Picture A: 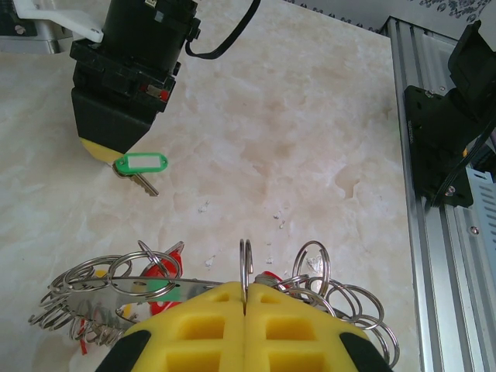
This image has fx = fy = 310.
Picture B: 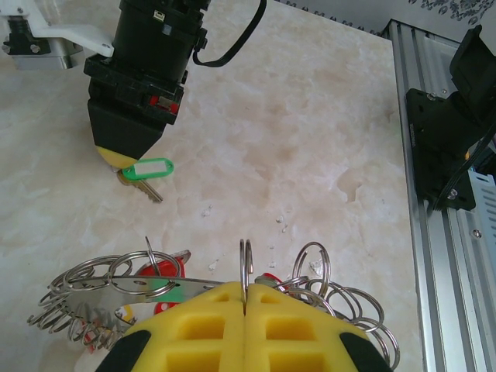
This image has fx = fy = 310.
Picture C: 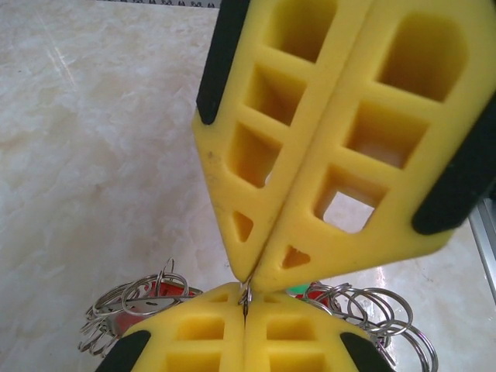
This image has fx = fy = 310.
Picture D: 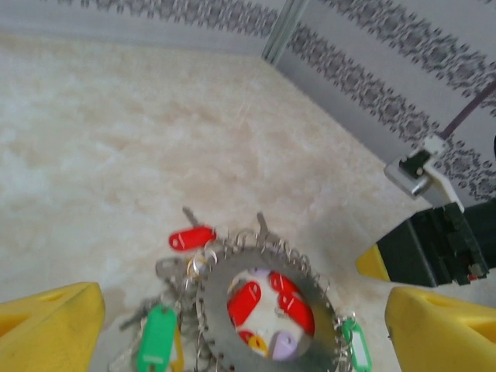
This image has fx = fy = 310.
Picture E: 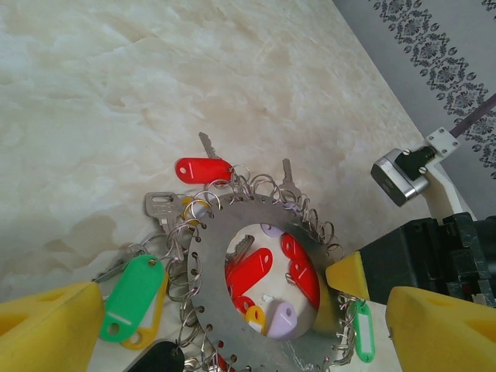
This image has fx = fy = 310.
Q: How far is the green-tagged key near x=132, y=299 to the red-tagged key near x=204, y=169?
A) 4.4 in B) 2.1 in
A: A
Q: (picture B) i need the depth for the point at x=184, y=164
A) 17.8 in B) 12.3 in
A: B
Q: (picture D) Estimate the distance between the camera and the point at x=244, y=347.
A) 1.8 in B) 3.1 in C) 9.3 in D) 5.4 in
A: C
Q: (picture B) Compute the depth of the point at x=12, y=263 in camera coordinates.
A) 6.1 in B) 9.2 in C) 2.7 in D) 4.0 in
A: B
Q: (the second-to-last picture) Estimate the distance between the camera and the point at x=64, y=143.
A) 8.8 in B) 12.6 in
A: B
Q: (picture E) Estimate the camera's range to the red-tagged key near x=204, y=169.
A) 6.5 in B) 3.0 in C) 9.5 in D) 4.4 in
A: C
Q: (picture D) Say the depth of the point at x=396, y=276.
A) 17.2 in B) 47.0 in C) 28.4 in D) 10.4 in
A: D
